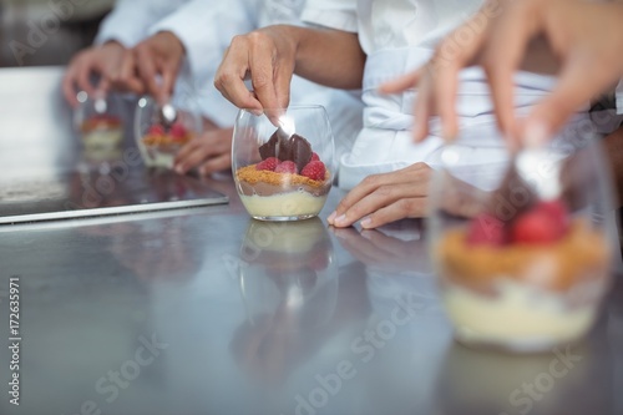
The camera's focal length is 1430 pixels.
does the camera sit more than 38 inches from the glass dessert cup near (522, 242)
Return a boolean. False
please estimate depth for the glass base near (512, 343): 25.9 inches, roughly.
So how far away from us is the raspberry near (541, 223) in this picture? It's about 24.3 inches away.
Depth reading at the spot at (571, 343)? About 26.5 inches.
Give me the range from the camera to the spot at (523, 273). Around 24.3 inches.
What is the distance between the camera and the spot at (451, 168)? Looks like 26.5 inches.
